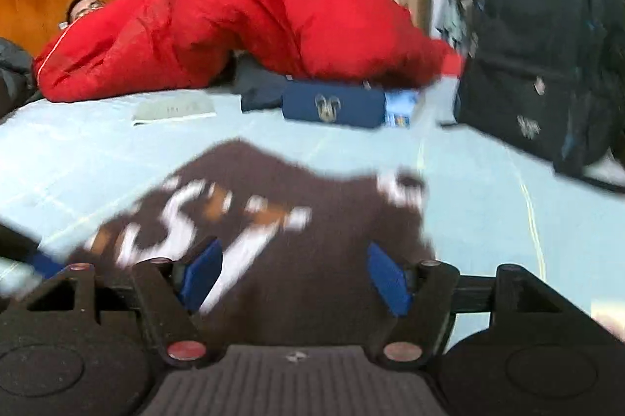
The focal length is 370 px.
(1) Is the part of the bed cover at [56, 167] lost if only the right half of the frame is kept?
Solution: yes
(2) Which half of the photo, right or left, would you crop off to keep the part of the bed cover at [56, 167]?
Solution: right
